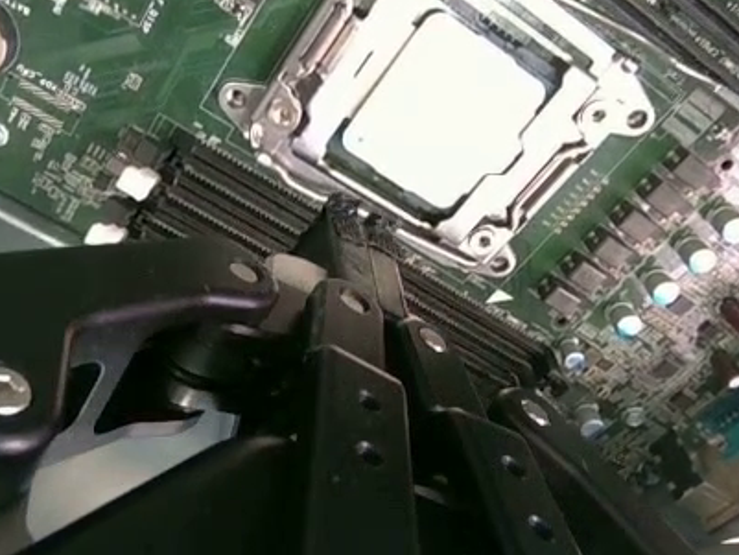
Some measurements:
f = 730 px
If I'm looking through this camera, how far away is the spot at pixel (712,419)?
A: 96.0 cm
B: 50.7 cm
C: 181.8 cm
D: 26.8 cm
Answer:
D
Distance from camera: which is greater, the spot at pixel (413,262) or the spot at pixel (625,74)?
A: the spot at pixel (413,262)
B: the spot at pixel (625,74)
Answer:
A
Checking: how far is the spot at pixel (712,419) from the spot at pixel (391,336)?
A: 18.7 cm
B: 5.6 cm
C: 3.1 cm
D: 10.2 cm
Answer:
A
